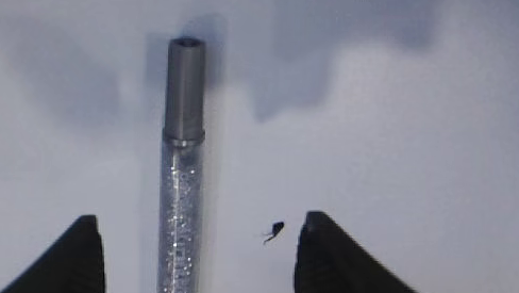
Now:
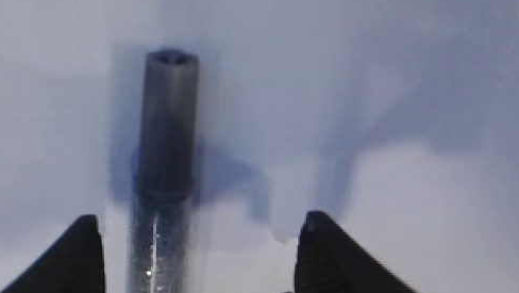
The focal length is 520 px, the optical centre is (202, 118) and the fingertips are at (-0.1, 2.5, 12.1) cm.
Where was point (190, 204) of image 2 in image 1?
[203, 149]
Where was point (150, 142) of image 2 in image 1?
[172, 102]
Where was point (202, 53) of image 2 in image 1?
[210, 37]
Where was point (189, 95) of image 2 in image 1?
[200, 68]
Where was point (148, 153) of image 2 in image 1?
[171, 111]
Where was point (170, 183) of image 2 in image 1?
[187, 135]
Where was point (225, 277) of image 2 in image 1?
[233, 210]
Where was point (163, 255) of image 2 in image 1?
[183, 185]
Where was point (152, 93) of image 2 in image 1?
[173, 67]
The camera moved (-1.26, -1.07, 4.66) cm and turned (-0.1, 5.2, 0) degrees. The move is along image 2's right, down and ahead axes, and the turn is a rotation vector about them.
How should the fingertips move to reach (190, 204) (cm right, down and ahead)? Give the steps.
Same point in image 1: (203, 149)
Lens distortion: small
Without the rotation = (203, 149) rotated by (0.1, -5.2, 0) degrees = (156, 148)
Parallax in y = 148 - 204 = -56 px
Pixels from centre = 148 - 118 = 30 px
Depth = (focal length · move down - pixels from centre · move ahead) / parallax = (520 · (-1.07) - 30 · 4.66) / (-56) = (-556.4 - 139.8) / (-56) = -696.2 / (-56) = 12.4 cm
Right of the camera = (x - centre x) · depth / focal length = (190 - 202) · 12.4 / 520 = -0.3 cm
Down from the camera = (y - centre y) · depth / focal length = (204 - 118) · 12.4 / 520 = 2.1 cm
Offset = (right, down, depth) - fingertips = (-0.3, 2.1, 12.4) - (-0.1, 2.5, 12.1) = (-0.2, -0.4, 0.3) cm
Is that point where the fingertips would close? yes
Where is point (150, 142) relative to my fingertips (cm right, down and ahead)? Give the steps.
Same point in image 1: (172, 102)
Lens distortion: small
Without the rotation = (172, 102) rotated by (0.1, -5.2, 0) degrees = (124, 101)
Parallax in y = 101 - 142 = -41 px
Pixels from centre = 101 - 118 = -17 px
Depth = (focal length · move down - pixels from centre · move ahead) / parallax = (520 · (-1.07) - (-17) · 4.66) / (-41) = (-556.4 - (-79.22)) / (-41) = -477.18 / (-41) = 11.6 cm
Right of the camera = (x - centre x) · depth / focal length = (150 - 202) · 11.6 / 520 = -1.2 cm
Down from the camera = (y - centre y) · depth / focal length = (142 - 118) · 11.6 / 520 = 0.5 cm
Offset = (right, down, depth) - fingertips = (-1.2, 0.5, 11.6) - (-0.1, 2.5, 12.1) = (-1.1, -2.0, -0.5) cm
Is that point where the fingertips would close? no
